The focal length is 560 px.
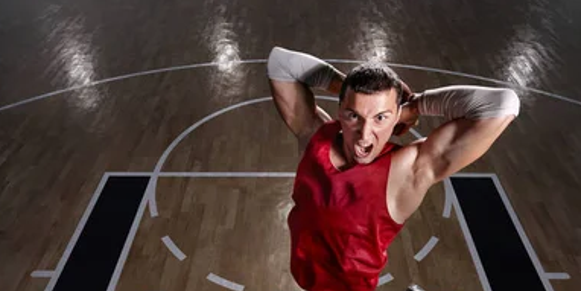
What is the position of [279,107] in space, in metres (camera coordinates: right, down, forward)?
(-0.06, -0.20, 2.97)

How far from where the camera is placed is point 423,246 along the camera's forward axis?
15.5 ft

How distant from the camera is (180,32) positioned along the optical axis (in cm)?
888

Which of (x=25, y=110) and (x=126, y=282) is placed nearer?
(x=126, y=282)

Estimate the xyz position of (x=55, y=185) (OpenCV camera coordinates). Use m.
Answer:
(-2.29, 0.39, 5.53)

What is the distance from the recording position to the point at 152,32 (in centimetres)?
887

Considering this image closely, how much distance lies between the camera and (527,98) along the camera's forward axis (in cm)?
692

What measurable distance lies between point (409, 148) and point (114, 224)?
3.20m

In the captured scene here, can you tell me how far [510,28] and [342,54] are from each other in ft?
9.44

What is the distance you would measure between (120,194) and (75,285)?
117 cm

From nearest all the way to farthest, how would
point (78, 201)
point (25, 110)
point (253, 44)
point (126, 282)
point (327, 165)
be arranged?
1. point (327, 165)
2. point (126, 282)
3. point (78, 201)
4. point (25, 110)
5. point (253, 44)

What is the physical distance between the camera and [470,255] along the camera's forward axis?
4610 millimetres

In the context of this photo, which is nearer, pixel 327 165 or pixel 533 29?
pixel 327 165

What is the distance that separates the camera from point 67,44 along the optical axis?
8.42 meters

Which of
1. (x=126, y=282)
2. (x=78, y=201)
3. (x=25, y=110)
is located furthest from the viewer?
(x=25, y=110)

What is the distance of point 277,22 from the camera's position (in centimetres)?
918

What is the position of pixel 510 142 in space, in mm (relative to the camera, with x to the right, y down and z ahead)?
(2387, -32, 6082)

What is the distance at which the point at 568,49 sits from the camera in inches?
319

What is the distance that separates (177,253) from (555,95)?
5.07 m

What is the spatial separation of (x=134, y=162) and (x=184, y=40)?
3.30 metres

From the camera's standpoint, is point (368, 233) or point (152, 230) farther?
point (152, 230)

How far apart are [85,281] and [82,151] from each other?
1.99m

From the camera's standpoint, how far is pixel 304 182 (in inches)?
111
